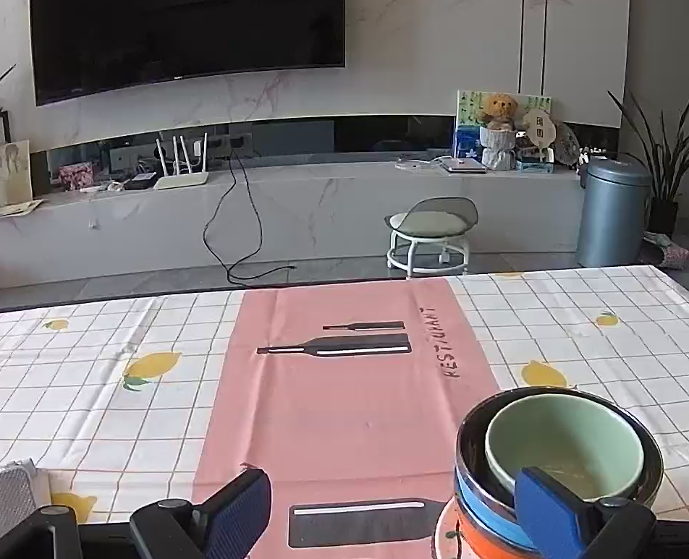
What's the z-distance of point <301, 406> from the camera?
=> Somewhere near 0.52 meters.
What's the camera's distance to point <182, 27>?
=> Depth: 1.77 meters.
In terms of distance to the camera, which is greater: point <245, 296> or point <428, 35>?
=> That's point <428, 35>.
